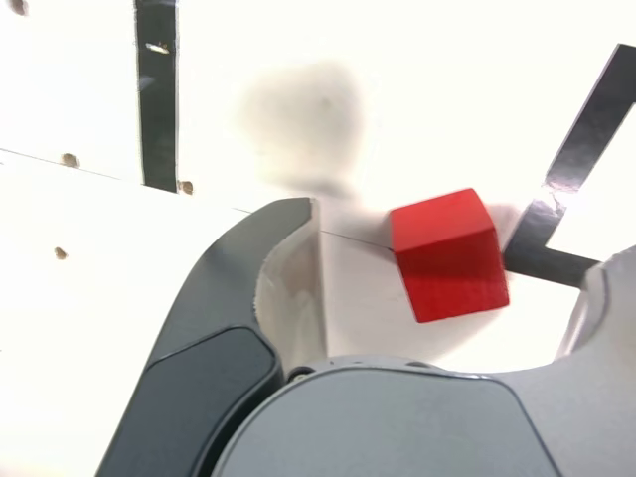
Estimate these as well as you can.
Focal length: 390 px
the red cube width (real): 0.040 metres
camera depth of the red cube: 0.154 metres
